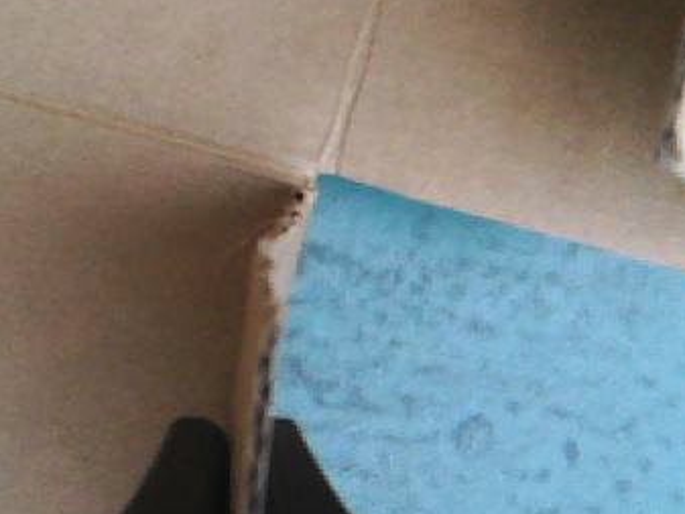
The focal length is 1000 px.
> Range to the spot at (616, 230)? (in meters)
0.209 metres
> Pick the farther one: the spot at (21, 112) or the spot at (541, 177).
the spot at (541, 177)
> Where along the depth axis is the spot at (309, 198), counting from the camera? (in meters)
0.190 metres
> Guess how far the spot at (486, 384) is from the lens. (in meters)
0.205 metres
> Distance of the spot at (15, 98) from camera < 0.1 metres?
no
